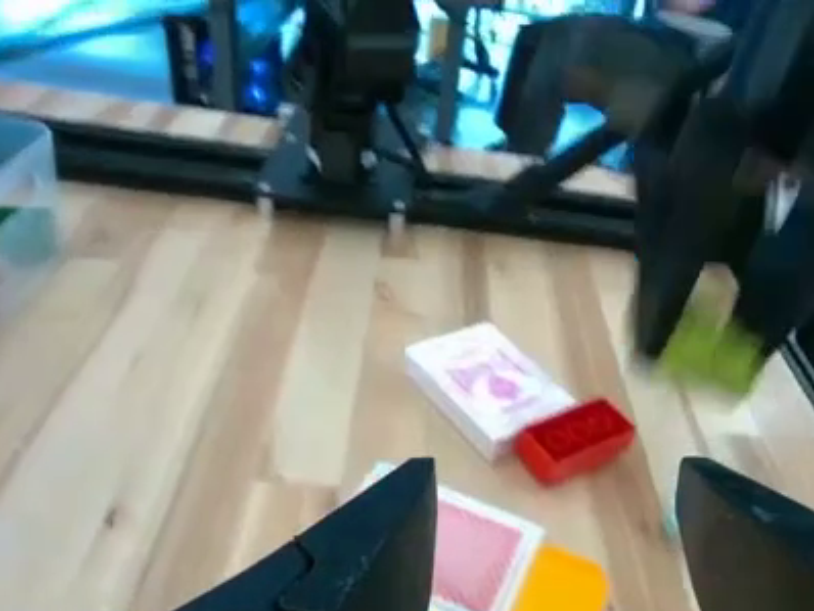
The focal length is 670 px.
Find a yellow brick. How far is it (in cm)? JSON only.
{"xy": [555, 601], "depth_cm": 26.8}
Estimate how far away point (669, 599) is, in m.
0.33
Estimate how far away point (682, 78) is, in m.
0.20
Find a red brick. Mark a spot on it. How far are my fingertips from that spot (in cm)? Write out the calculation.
Where the fingertips would meet: pixel (568, 489), depth ≈ 11.0 cm
Red brick: pixel (575, 438), depth ≈ 37.2 cm
Forward = object depth - fingertip depth = 37.2 - 11.0 = 26.2 cm
Right of the fingertips ≈ 2.8 cm
Down from the fingertips ≈ 1.7 cm
Total distance = √(forward² + right² + down²) = √(26.2² + 2.8² + 1.7²) = 26.4 cm
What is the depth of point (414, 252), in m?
0.54
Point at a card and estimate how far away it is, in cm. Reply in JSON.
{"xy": [487, 385], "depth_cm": 39.7}
